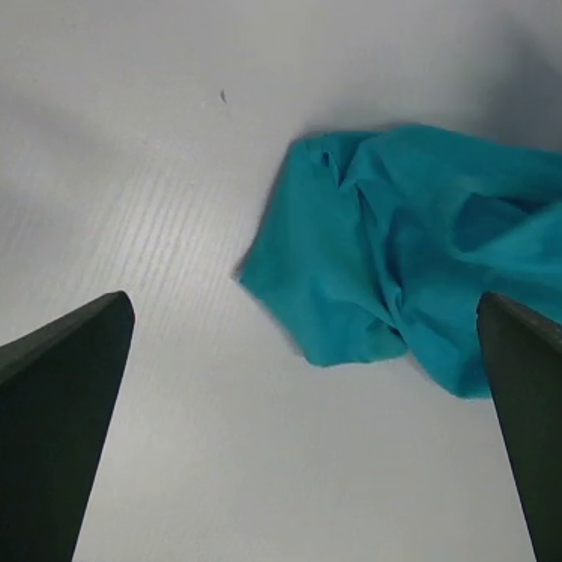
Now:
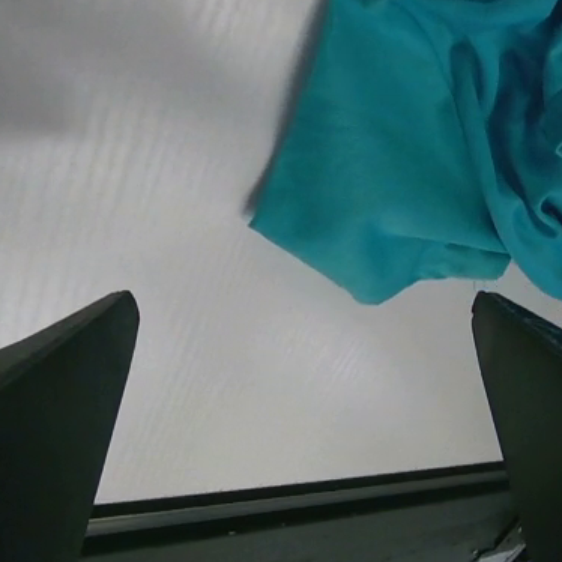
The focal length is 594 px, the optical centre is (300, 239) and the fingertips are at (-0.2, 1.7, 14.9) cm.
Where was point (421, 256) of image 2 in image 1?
[349, 328]
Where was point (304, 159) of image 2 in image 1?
[274, 238]
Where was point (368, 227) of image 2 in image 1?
[317, 284]
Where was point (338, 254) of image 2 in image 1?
[297, 303]
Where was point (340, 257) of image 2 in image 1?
[299, 306]
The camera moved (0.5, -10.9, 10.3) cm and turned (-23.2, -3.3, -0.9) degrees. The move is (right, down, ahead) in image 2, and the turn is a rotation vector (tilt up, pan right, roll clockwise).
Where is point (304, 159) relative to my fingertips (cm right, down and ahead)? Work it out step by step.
In image 1: (274, 238)
Lens distortion: small
With the camera's turn undone = (274, 238) rotated by (23.2, 3.3, 0.9) degrees = (310, -17)
Disparity in y = -17 - 159 = -176 px
Pixels from centre = -17 - 239 = -256 px
Depth = (focal length × move down - pixels from centre × move ahead) / disparity = (594 × (-10.9) - (-256) × 10.3) / (-176) = (-6474.6 - (-2636.8)) / (-176) = -3837.8 / (-176) = 21.8 cm
Right of the camera = (x - centre x) × depth / focal length = (304 - 300) × 21.8 / 594 = 0.1 cm
Down from the camera = (y - centre y) × depth / focal length = (159 - 239) × 21.8 / 594 = -2.9 cm
Offset = (right, down, depth) - fingertips = (0.1, -2.9, 21.8) - (-0.2, 1.7, 14.9) = (0.3, -4.6, 6.9) cm
Between the fingers? no
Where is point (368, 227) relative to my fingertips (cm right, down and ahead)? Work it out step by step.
In image 1: (317, 284)
Lens distortion: small
With the camera's turn undone = (317, 284) rotated by (23.2, 3.3, 0.9) degrees = (355, 36)
Disparity in y = 36 - 227 = -191 px
Pixels from centre = 36 - 239 = -203 px
Depth = (focal length × move down - pixels from centre × move ahead) / disparity = (594 × (-10.9) - (-203) × 10.3) / (-191) = (-6474.6 - (-2090.9)) / (-191) = -4383.7 / (-191) = 23.0 cm
Right of the camera = (x - centre x) × depth / focal length = (368 - 300) × 23.0 / 594 = 2.6 cm
Down from the camera = (y - centre y) × depth / focal length = (227 - 239) × 23.0 / 594 = -0.5 cm
Offset = (right, down, depth) - fingertips = (2.6, -0.5, 23.0) - (-0.2, 1.7, 14.9) = (2.8, -2.2, 8.1) cm
Between the fingers? no
